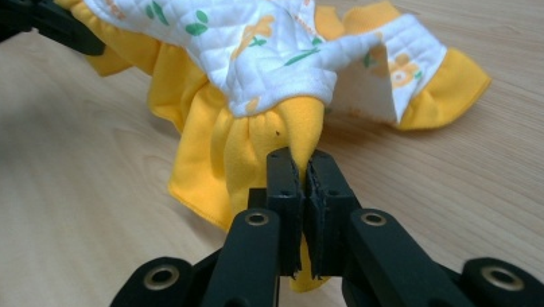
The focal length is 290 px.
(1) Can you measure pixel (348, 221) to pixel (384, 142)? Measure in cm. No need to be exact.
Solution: 15 centimeters
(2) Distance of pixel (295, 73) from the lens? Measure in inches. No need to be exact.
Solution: 4 inches
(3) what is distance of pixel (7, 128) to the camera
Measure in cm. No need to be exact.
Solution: 30 centimeters
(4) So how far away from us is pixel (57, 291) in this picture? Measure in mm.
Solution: 181 millimeters
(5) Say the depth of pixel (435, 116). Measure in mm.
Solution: 190 millimeters
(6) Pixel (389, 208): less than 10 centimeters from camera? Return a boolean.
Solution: false
